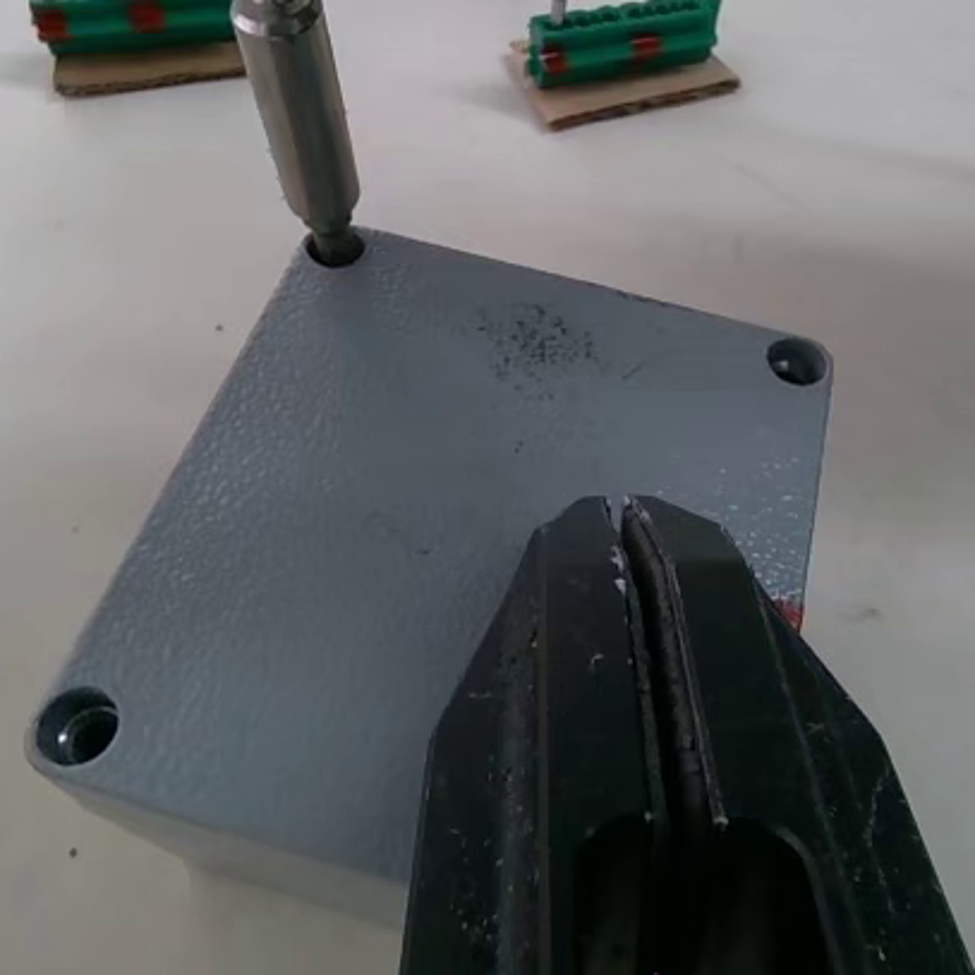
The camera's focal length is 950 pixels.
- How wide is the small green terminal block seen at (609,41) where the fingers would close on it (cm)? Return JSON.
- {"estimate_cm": 1.5}
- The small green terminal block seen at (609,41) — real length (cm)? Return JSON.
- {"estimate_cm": 4.6}
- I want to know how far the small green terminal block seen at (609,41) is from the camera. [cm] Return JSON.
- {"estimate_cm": 21.8}
